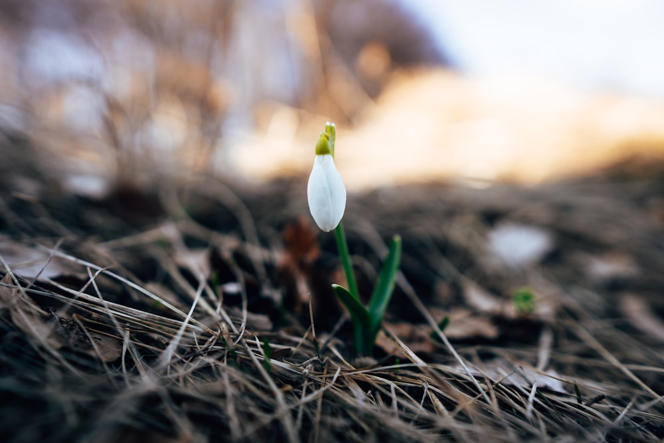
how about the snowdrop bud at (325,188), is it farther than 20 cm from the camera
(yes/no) no
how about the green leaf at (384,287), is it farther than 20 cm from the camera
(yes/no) no
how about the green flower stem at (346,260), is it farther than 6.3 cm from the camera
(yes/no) yes
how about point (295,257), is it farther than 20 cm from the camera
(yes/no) no
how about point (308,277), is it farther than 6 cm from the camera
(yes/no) yes
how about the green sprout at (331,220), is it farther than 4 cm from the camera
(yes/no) yes
